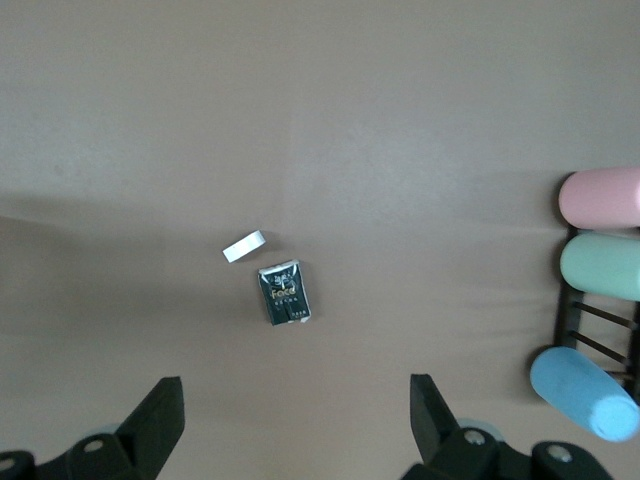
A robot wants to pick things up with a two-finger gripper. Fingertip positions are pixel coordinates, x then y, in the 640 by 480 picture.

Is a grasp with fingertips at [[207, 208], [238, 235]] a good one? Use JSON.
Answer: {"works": false, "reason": "misses"}

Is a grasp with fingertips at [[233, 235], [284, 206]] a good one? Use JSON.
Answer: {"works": false, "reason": "slips"}

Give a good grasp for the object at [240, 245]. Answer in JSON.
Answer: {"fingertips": [[238, 233], [253, 258]]}

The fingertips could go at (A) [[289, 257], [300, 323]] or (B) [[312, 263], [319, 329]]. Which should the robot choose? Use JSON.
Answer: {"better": "A", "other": "slips"}

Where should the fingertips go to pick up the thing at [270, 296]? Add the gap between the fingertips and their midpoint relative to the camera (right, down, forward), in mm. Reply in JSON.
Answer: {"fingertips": [[259, 298], [313, 286]], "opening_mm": 73, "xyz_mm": [-48, 68, 513]}

